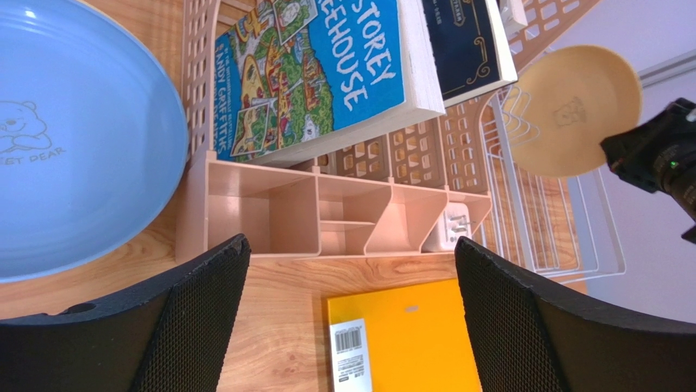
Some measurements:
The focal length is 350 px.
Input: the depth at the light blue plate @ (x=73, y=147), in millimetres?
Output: 246 millimetres
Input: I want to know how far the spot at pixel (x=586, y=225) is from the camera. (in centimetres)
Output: 78.2 centimetres
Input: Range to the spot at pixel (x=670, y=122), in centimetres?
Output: 37.4 centimetres
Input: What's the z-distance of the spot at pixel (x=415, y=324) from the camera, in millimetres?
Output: 417 millimetres
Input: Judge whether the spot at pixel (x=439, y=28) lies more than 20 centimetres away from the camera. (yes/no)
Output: Yes
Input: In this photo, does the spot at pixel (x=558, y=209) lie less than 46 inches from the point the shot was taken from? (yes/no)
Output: Yes
